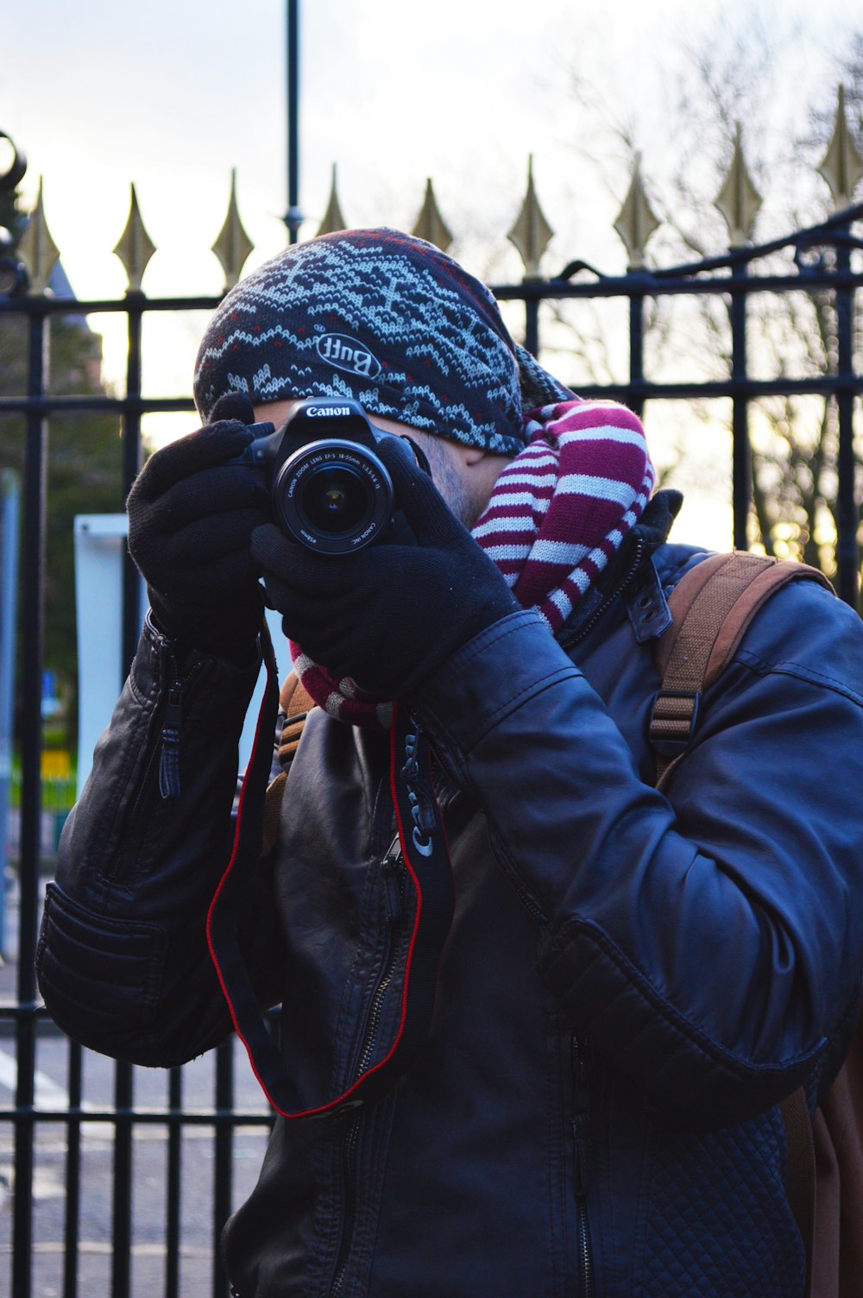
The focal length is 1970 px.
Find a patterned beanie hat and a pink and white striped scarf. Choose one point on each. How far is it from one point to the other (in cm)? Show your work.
Patterned beanie hat: pixel (374, 340), depth ≈ 141.6 cm
Pink and white striped scarf: pixel (540, 525), depth ≈ 134.8 cm
Difference in the image plane ≈ 17.9 cm
Depth difference = 141.6 − 134.8 = 6.8 cm
Distance = √(difference in the image plane² + depth difference²) = √(17.9² + 6.8²) = 19.1 cm
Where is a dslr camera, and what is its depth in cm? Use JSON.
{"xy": [329, 476], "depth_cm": 121.8}
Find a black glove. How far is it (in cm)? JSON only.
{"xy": [387, 592], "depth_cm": 118.9}
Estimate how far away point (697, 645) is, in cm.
126.9
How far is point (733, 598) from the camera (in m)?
1.281
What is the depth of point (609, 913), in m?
1.147
